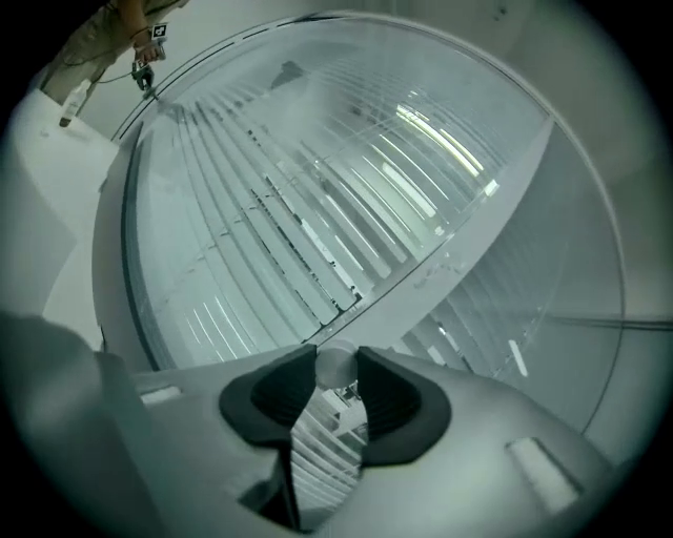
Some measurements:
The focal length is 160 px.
In camera coordinates, the small round knob at (x=333, y=372) has a depth of 10.0 cm.
The small round knob at (x=333, y=372) and pixel (x=328, y=181) are 17.3 cm apart.
The range from the camera to pixel (x=322, y=136) is 16.1 cm.
In camera coordinates, pixel (x=427, y=401) has a depth of 4.0 cm.
The camera is separated from pixel (x=478, y=192) by 13.8 cm.
